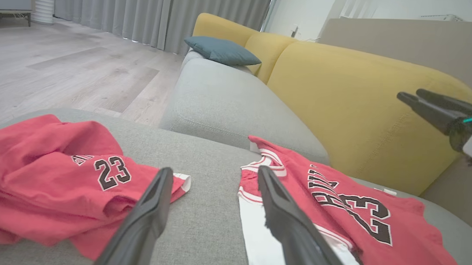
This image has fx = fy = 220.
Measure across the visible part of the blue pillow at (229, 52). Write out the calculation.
Physical size ≈ 65.1 cm
Endpoints: (184, 39), (261, 62)
Size in the image = √((261 - 184)² + (62 - 39)²) = 80 px
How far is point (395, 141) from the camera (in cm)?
60.1
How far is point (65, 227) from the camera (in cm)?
16.2
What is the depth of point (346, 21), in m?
1.387
